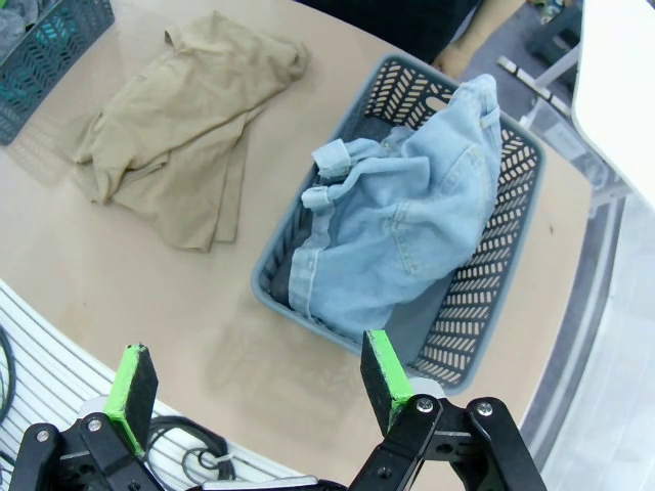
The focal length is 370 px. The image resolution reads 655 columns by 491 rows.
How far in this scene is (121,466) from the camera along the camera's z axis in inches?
2.64

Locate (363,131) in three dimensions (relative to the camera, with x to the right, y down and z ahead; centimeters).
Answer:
(4.8, -16.2, 47.3)

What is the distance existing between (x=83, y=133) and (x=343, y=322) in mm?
424

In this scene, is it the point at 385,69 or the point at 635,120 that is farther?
the point at 635,120

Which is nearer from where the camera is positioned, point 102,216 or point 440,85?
point 440,85

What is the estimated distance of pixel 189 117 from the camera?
419mm

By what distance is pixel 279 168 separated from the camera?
454mm

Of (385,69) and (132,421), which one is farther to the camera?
(385,69)

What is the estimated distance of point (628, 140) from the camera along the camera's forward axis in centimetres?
59.5

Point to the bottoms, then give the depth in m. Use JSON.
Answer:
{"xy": [409, 225], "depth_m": 0.328}

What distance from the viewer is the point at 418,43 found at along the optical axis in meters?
0.62

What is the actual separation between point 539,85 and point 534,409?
160.0cm

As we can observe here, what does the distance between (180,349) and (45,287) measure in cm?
20.8

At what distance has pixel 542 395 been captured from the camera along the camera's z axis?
55.25 inches

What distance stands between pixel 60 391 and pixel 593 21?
1.36 m

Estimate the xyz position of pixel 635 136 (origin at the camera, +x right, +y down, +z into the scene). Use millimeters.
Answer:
(697, -267, 603)

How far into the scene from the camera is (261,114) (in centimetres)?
46.2

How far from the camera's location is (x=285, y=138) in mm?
461
